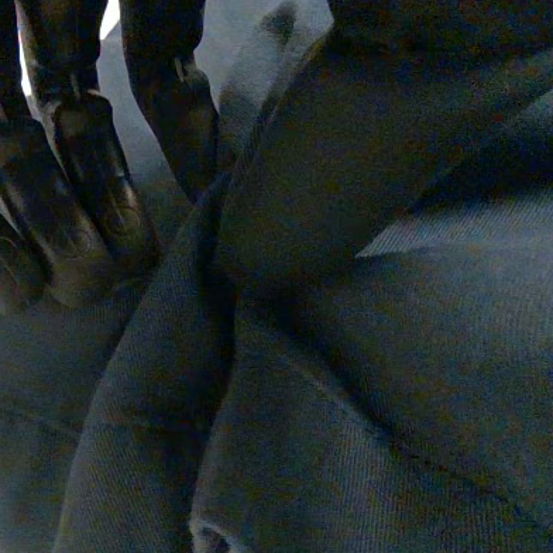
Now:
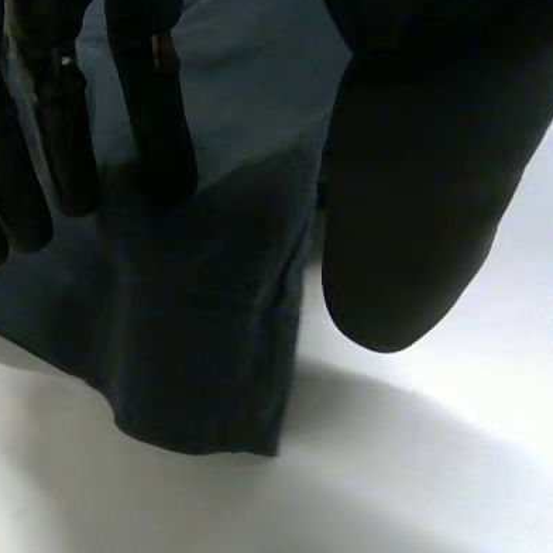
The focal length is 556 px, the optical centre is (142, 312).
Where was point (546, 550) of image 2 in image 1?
out of view
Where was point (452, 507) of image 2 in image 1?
out of view
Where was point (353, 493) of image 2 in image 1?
out of view
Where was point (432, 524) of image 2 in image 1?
out of view
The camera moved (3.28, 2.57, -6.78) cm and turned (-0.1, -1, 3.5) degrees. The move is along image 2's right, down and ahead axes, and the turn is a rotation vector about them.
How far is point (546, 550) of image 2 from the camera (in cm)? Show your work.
Match in image 1: out of view, so can't triangulate
Depth by eye ≈ 10.1 cm
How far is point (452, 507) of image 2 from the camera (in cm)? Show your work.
Match in image 1: out of view, so can't triangulate
Depth by eye ≈ 11.3 cm
